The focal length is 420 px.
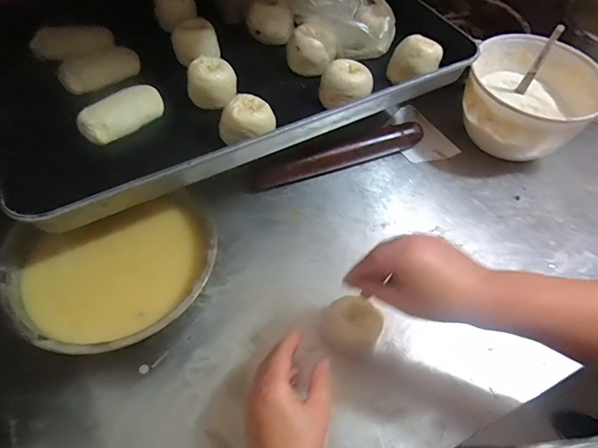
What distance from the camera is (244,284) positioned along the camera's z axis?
524 mm

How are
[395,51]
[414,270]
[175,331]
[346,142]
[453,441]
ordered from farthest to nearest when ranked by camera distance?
1. [346,142]
2. [395,51]
3. [175,331]
4. [453,441]
5. [414,270]

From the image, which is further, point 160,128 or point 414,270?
point 160,128

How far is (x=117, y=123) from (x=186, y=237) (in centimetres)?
15.6

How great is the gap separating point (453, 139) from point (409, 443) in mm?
457

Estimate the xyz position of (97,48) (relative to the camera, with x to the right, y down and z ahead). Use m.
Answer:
(-0.270, -0.235, 0.566)

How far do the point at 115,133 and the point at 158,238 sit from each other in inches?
5.22

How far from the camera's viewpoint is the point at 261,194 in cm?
59.4

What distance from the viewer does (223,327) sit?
1.612ft

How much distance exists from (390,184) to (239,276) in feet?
0.850

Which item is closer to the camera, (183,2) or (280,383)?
(280,383)

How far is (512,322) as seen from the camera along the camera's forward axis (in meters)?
0.340

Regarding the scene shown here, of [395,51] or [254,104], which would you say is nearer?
[254,104]

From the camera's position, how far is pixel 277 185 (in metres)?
0.605

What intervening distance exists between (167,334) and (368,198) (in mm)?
321

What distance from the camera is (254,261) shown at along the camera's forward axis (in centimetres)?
53.9

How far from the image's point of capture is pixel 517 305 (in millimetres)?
339

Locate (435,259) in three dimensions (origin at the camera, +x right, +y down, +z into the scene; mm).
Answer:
(117, 31, 363)

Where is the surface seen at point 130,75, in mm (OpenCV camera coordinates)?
(-225, -199, 564)

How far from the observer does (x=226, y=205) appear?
1.891 ft

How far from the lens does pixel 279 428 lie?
35.0cm

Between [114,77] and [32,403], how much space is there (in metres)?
0.398

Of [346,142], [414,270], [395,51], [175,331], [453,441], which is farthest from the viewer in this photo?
[346,142]
